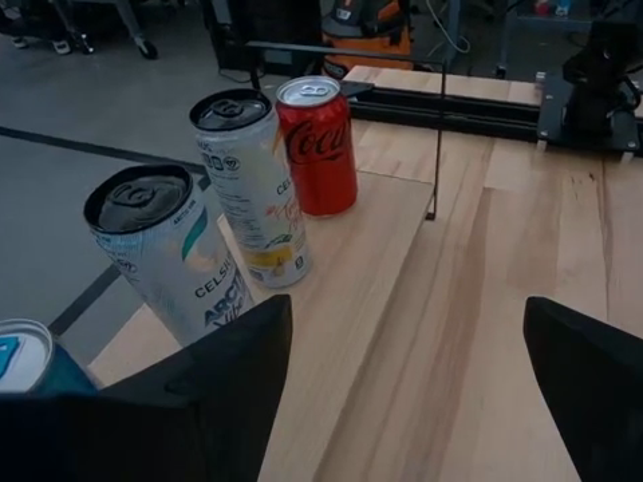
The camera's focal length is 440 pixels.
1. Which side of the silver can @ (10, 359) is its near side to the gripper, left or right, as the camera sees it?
right
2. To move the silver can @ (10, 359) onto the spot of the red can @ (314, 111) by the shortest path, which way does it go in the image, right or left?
right
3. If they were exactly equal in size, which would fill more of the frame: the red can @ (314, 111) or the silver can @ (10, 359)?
the silver can
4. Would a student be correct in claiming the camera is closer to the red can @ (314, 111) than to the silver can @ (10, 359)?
no
